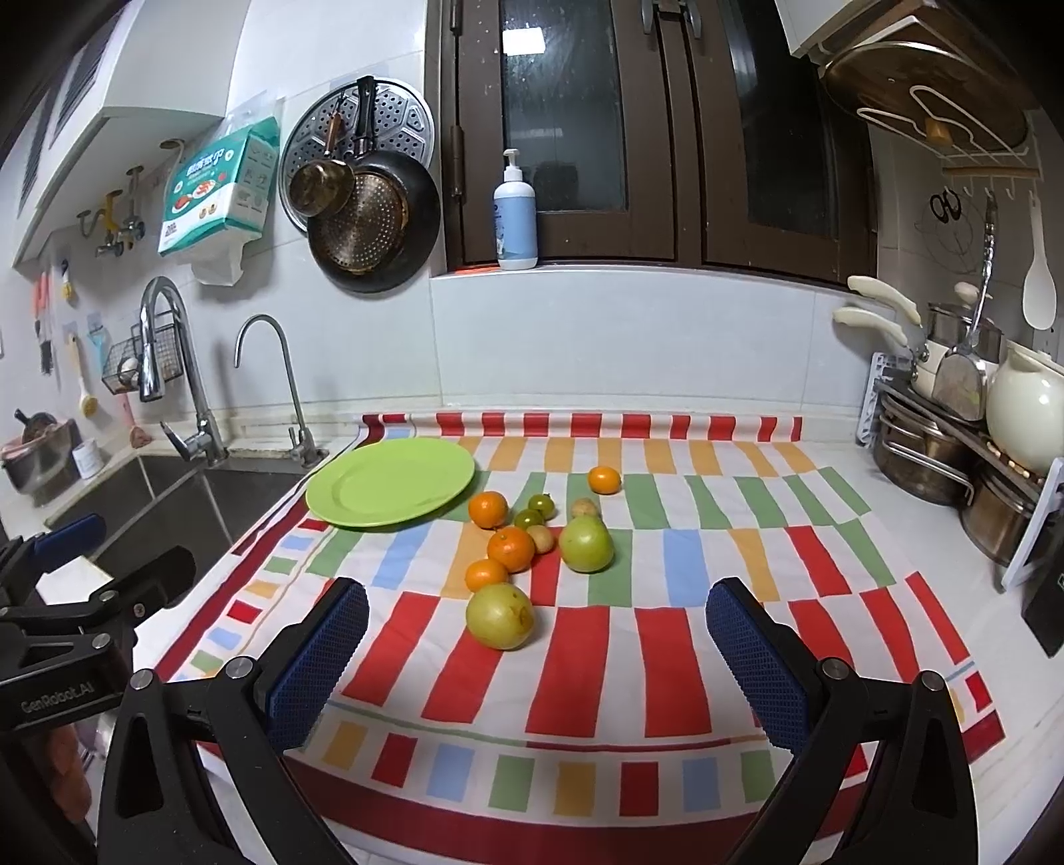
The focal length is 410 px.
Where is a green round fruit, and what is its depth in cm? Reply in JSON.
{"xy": [585, 541], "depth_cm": 33.9}
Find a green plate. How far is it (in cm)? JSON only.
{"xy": [393, 482], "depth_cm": 50.8}
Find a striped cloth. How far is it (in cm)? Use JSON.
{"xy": [618, 722], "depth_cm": 22.0}
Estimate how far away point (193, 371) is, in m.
0.56
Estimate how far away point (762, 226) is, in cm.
51.1
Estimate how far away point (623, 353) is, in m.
0.58
